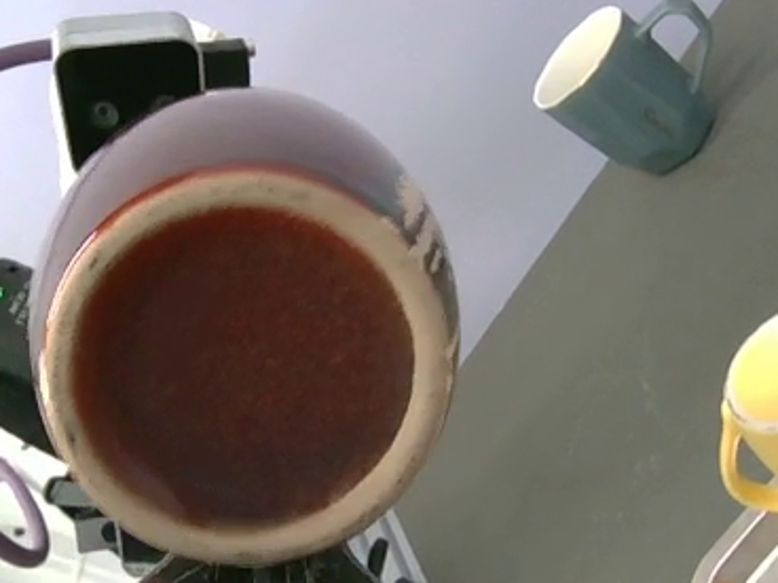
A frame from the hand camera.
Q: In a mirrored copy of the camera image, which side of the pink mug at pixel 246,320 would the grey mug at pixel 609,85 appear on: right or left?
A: left
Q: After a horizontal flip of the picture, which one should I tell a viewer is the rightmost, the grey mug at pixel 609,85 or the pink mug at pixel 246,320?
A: the pink mug
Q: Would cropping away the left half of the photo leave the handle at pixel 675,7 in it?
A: yes
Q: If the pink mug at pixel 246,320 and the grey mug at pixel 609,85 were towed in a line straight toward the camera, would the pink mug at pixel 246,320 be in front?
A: yes
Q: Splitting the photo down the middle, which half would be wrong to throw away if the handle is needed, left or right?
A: right
